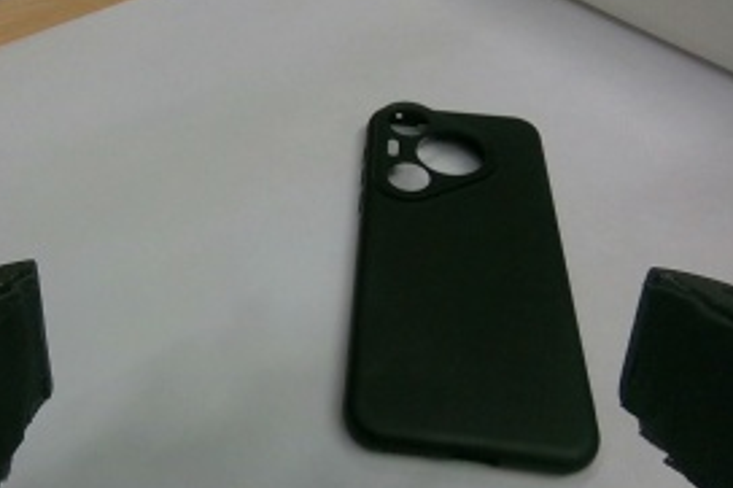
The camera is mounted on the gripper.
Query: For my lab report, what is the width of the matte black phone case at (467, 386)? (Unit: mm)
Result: 76 millimetres
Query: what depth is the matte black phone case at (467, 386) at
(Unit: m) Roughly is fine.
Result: 0.19 metres
